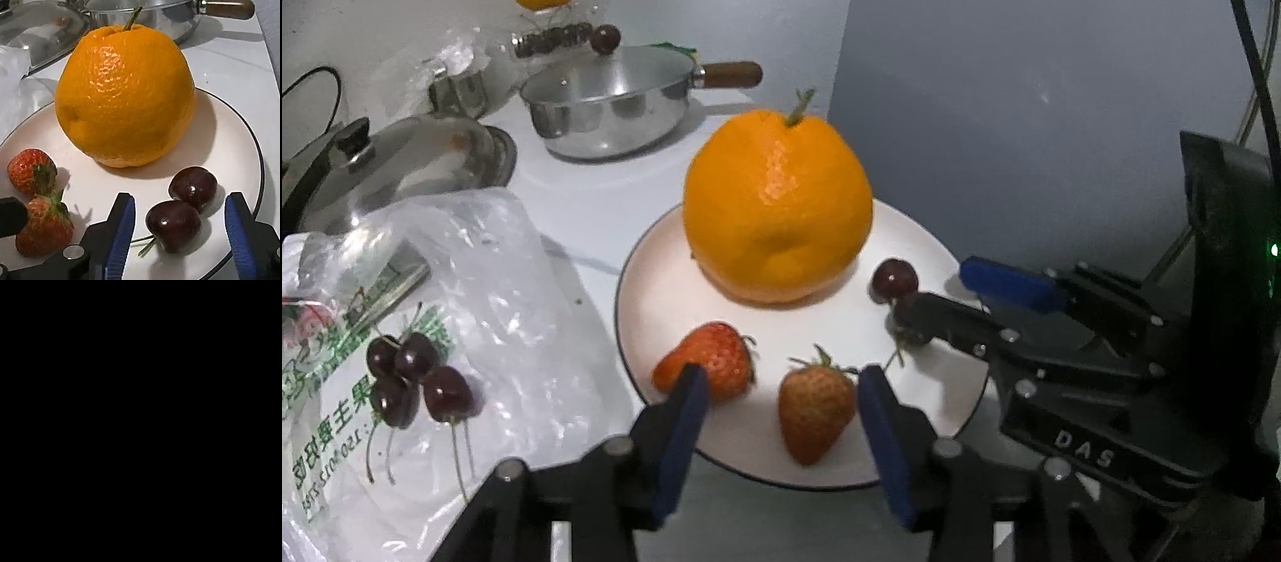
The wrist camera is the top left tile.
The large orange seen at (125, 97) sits 6 inches from the camera.
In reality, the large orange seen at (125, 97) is 3 inches wide.
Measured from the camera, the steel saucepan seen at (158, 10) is 12 inches away.
